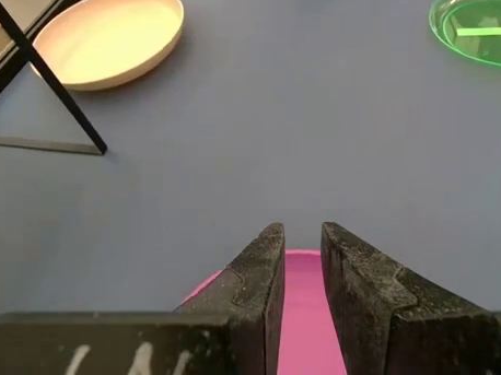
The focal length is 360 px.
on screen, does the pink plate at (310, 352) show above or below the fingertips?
Below
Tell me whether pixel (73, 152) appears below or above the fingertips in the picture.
Above
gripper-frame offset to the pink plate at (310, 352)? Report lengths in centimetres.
Right by 1.6 centimetres, down by 13.0 centimetres and forward by 8.5 centimetres
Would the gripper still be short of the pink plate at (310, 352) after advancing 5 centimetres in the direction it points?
Yes
